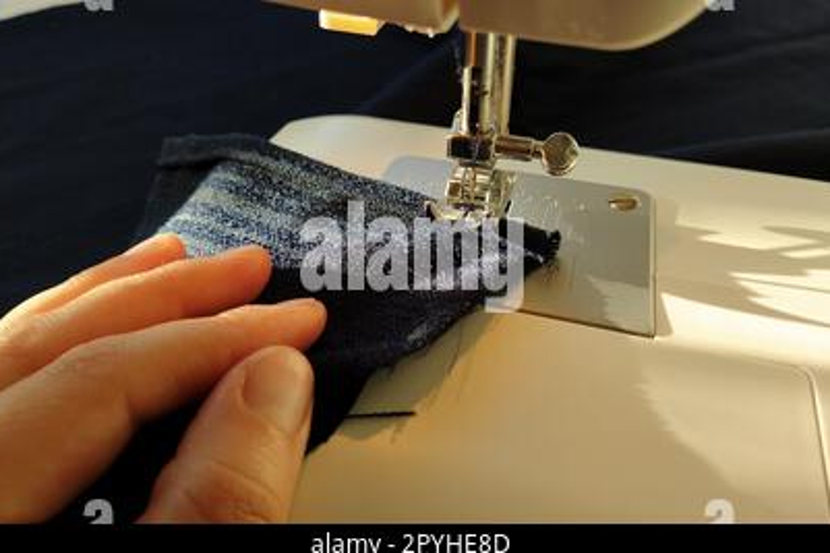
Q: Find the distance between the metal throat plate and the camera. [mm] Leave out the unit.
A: 409
